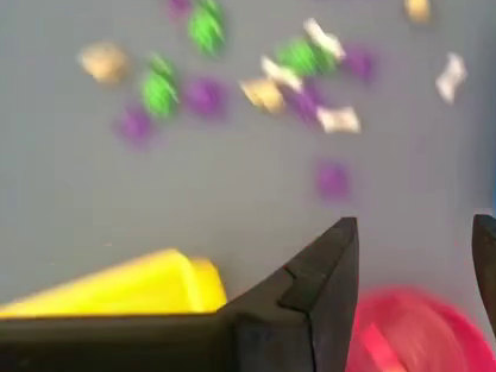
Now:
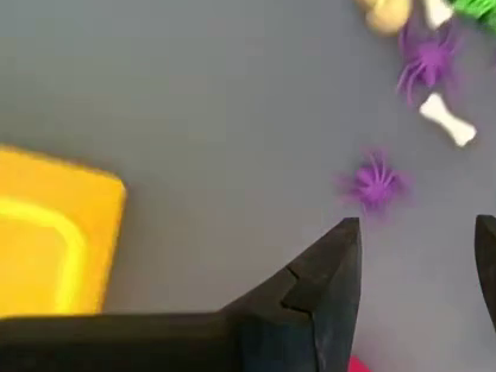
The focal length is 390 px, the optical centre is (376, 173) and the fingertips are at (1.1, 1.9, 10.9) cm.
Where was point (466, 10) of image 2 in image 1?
[306, 72]
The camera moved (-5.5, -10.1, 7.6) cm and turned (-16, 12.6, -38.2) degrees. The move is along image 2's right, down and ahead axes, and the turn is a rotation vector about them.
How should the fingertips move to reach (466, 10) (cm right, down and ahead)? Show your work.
Same point in image 1: (306, 72)
Lens distortion: small
Without the rotation = (306, 72) rotated by (16, -12.6, 38.2) degrees = (337, -115)
Disparity in x = 337 − 466 = -129 px
Pixels from centre = 337 − 376 = -39 px
Depth = (focal length × move right − pixels from centre × move ahead) / disparity = (390 × (-5.5) − (-39) × 7.6) / (-129) = (-2145 − (-296.4)) / (-129) = -1848.6 / (-129) = 14.3 cm
Right of the camera = (x − centre x) × depth / focal length = (466 − 376) × 14.3 / 390 = 3.3 cm
Down from the camera = (y − centre y) × depth / focal length = (10 − 173) × 14.3 / 390 = -6.0 cm
Offset = (right, down, depth) − fingertips = (3.3, -6.0, 14.3) − (1.1, 1.9, 10.9) = (2.2, -7.9, 3.4) cm
Between the fingers? no
